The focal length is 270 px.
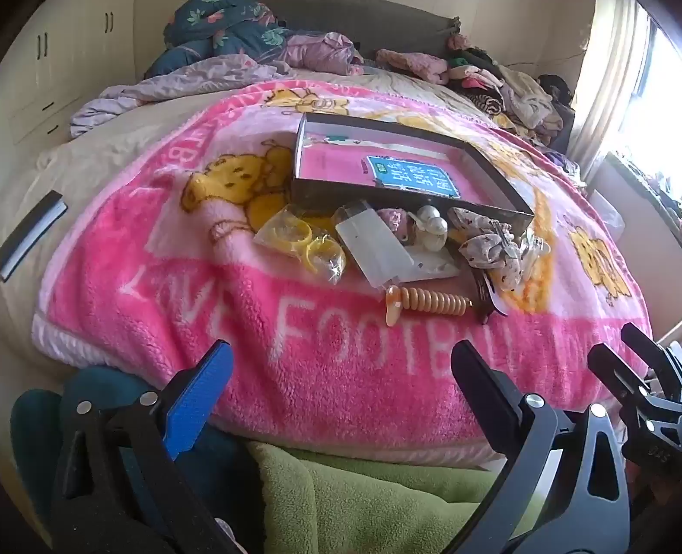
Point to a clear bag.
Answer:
(306,246)

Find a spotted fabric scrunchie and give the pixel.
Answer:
(492, 249)

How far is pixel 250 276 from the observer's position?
200mm

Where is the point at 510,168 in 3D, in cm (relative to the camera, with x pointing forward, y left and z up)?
(48.2, -38.9, 24.5)

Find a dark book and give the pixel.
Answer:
[30, 231]

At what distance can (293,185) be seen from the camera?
0.230 metres

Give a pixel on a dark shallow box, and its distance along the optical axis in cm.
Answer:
[410, 199], 24.7 cm

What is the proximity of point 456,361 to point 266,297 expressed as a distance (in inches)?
5.61

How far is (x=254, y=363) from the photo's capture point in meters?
0.178

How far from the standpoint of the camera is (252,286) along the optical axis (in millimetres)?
196

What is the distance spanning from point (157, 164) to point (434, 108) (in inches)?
32.26

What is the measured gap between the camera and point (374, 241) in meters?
0.224

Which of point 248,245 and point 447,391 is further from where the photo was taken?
point 248,245

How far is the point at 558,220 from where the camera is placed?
15.02 inches

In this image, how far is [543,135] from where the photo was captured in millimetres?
1284

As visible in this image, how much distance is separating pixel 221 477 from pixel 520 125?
212.5 cm

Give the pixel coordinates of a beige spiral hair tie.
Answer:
[427,301]

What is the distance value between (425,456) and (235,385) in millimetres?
167

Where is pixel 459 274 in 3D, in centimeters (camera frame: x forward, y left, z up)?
(24.0, -11.5, 0.2)

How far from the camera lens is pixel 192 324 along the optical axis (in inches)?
7.14

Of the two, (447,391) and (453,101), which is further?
(453,101)

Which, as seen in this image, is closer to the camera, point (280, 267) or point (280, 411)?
point (280, 411)
